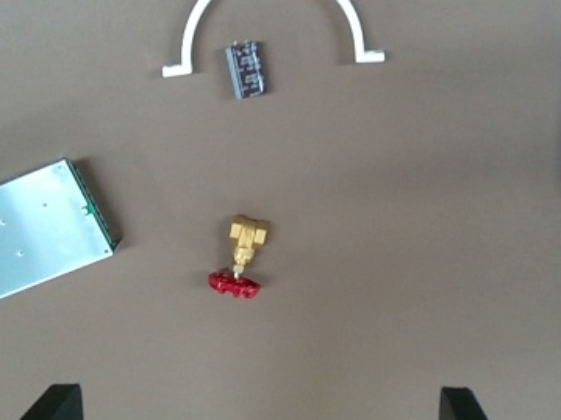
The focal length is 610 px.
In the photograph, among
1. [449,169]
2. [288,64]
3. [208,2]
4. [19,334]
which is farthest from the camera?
[19,334]

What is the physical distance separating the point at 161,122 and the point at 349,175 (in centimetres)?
18.7

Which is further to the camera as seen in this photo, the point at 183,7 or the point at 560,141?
the point at 560,141

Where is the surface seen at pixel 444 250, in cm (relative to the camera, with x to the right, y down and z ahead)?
(17.0, 4.2, 62.2)

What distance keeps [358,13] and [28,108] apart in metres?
0.317

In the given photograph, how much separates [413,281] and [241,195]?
201mm

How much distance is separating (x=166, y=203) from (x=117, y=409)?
24.4cm

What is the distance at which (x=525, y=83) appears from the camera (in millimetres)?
570

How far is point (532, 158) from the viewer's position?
594mm

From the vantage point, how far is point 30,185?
1.804 feet

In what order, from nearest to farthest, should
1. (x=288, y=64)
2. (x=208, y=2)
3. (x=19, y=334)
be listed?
(x=208, y=2) → (x=288, y=64) → (x=19, y=334)

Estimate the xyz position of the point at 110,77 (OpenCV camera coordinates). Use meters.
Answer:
(-0.156, -0.122, 0.557)

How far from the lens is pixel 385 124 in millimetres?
579

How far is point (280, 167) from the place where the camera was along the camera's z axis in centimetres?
58.9

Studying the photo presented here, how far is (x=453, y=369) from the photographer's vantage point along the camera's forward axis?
0.667 metres

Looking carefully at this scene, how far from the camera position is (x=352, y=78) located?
1.851 feet

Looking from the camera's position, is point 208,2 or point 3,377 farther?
point 3,377

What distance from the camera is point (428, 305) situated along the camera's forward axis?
642 mm

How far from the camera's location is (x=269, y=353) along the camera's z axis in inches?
25.72

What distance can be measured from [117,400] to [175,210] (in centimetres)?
22.8

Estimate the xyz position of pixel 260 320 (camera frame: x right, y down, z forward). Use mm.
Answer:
(-21, 116, 641)

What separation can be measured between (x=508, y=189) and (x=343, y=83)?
202 millimetres

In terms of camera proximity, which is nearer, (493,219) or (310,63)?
(310,63)
